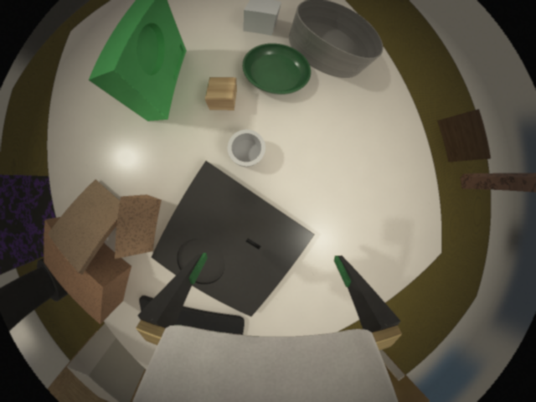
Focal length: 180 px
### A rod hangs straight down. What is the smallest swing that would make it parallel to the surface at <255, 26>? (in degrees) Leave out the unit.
0

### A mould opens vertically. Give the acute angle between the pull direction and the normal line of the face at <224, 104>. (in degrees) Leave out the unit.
90

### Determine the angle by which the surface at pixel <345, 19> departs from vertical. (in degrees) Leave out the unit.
1

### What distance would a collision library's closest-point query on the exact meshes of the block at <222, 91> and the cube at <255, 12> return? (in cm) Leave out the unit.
10.5

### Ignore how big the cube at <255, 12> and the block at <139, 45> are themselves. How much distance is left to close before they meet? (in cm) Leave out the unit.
8.0

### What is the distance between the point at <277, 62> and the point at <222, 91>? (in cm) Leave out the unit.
8.7

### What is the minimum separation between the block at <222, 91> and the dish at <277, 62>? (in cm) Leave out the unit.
1.2

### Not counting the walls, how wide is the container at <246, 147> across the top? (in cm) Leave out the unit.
2.7

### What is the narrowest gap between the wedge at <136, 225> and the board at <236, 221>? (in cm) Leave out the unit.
0.5

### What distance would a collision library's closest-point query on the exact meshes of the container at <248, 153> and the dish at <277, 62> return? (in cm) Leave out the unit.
5.1

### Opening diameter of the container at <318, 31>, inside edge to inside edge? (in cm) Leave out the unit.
11.8

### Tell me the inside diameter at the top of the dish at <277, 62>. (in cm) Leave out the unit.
7.4

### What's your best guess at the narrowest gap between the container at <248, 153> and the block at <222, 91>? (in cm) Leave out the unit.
3.2

